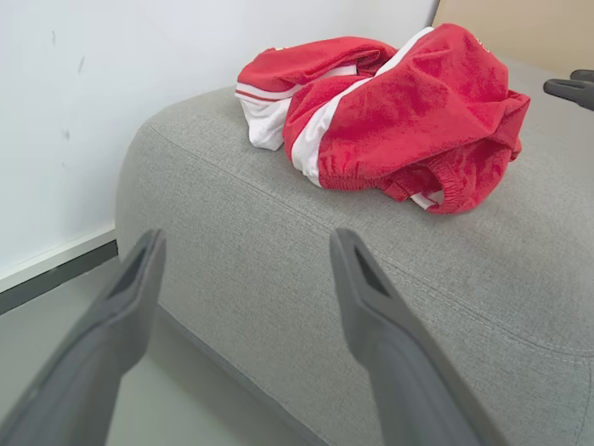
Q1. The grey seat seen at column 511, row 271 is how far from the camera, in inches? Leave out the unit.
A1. 13.1

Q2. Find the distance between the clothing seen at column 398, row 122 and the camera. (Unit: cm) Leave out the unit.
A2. 35.4

